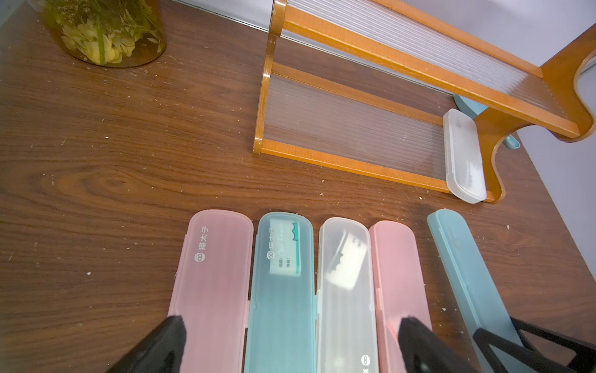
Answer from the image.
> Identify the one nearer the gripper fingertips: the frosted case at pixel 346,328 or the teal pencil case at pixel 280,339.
The teal pencil case.
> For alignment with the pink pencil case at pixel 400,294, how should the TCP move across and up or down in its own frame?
Right: 0.138 meters; down: 0.143 meters.
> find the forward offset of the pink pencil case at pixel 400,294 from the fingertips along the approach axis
0.138 meters.
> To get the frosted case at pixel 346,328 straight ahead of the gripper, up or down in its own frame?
Down.
